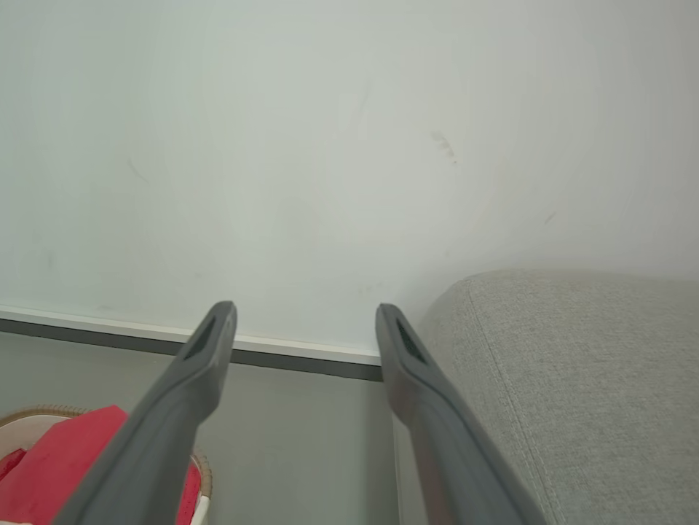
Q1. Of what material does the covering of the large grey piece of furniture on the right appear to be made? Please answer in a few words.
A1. Woven fabric

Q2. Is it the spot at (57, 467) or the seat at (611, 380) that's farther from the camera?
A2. the spot at (57, 467)

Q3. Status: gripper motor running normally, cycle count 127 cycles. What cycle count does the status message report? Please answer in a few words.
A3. 127 cycles

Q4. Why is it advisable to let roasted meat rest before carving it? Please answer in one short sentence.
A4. Resting allows the meat to retain more of its juices when it is carved.

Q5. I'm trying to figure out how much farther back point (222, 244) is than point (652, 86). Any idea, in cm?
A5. 12.1 centimeters

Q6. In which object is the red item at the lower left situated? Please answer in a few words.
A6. In a round, pale basket

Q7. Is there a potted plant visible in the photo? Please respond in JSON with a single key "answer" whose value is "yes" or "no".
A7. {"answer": "no"}

